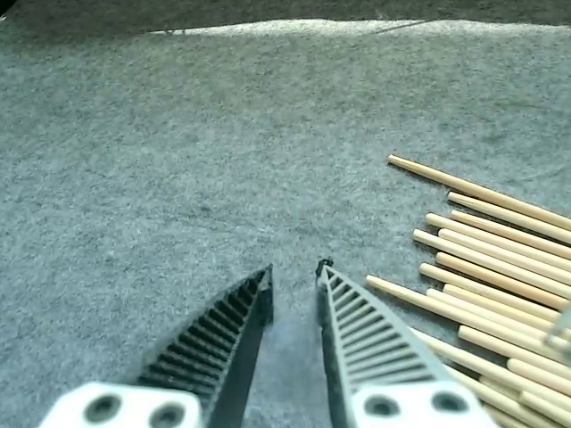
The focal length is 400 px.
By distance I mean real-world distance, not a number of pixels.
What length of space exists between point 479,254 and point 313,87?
0.165m

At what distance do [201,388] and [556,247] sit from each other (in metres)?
0.179

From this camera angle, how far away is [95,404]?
0.073 metres

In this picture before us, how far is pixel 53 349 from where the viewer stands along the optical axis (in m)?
0.203

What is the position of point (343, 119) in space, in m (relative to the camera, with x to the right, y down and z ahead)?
(0.039, -0.063, 0.268)

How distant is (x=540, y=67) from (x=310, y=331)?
0.232 metres

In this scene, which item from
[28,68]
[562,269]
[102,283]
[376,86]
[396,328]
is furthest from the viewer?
[28,68]

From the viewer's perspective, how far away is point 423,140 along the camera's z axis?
24.6 centimetres

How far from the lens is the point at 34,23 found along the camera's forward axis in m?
0.428

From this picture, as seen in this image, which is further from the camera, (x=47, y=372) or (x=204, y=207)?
(x=204, y=207)

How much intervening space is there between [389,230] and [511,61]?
0.528 ft

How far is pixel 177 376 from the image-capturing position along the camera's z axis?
0.086 meters

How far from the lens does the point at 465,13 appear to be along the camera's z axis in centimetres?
31.4

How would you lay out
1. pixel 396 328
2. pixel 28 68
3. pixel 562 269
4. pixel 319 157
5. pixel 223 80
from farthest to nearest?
pixel 28 68, pixel 223 80, pixel 319 157, pixel 562 269, pixel 396 328

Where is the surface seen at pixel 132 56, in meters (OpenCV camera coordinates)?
(-0.135, -0.139, 0.357)

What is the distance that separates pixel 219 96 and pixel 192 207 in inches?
4.07

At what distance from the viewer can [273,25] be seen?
1.148 ft

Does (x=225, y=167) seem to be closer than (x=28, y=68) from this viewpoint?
Yes

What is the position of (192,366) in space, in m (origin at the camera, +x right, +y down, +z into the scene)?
(-0.021, 0.034, 0.089)

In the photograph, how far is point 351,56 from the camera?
0.306m

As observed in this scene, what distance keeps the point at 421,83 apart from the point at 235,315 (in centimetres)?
22.8

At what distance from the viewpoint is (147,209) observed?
24.9cm

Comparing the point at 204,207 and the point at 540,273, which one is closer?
the point at 540,273
